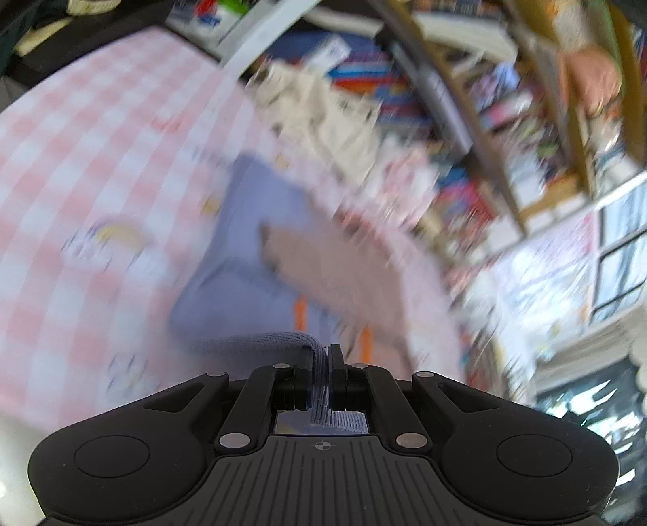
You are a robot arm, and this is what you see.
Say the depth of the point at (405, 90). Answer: approximately 22.6 in
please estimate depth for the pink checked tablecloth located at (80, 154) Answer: approximately 7.5 in
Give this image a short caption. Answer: Gripper holding fabric over a checked tablecloth
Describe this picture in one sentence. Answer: A black two-fingered gripper pinches a piece of blue-grey fabric above a table with a pink and white checked cover, where folded blue and brown cloth lies near cluttered shelves and a window.
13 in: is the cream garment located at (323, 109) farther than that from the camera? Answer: yes
